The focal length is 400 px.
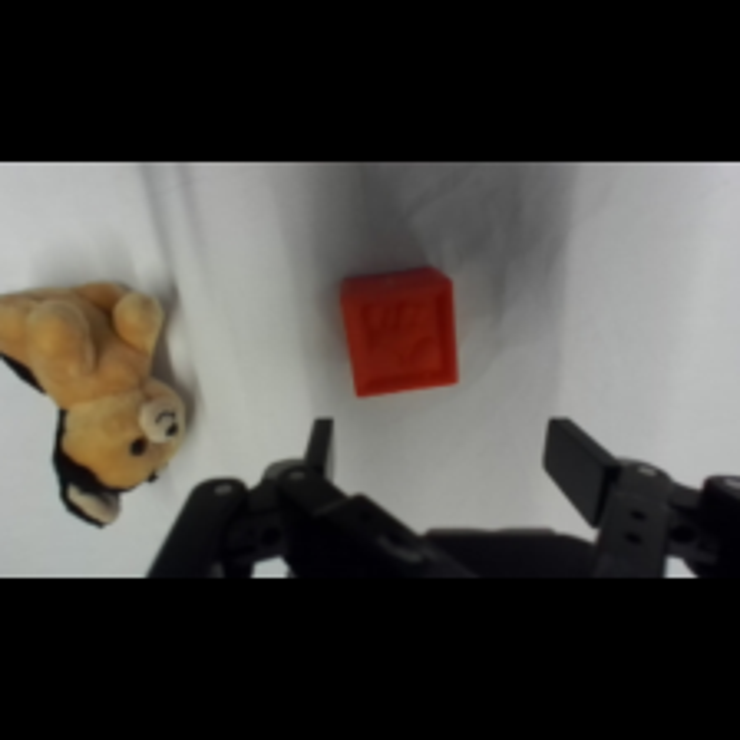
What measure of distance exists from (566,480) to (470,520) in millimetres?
181

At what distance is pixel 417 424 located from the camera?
27.3 cm

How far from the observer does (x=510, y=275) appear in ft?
0.783

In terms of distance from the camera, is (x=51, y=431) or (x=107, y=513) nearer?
(x=107, y=513)

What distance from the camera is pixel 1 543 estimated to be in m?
0.307

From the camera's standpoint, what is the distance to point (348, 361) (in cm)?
25.7

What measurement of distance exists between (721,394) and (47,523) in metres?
0.489

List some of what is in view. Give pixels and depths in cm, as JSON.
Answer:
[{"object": "small tan plush bear", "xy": [97, 388], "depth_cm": 20.8}, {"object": "red cube", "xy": [398, 332], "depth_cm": 20.1}]

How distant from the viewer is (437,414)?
271mm

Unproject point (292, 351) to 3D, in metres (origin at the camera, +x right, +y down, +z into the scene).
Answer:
(-0.050, -0.015, 0.255)

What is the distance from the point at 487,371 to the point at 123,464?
8.62 inches

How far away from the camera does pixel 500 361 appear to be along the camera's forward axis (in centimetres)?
25.7

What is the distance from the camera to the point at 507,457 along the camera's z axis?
0.282 metres

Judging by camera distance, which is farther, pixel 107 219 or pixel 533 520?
pixel 533 520

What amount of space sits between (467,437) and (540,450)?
2.09 inches

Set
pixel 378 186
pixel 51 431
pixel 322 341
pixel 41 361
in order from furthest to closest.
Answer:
pixel 51 431, pixel 322 341, pixel 378 186, pixel 41 361

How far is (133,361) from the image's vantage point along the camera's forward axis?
0.223 metres

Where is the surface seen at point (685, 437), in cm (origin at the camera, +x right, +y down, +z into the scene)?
(21.8, 4.4, 27.8)
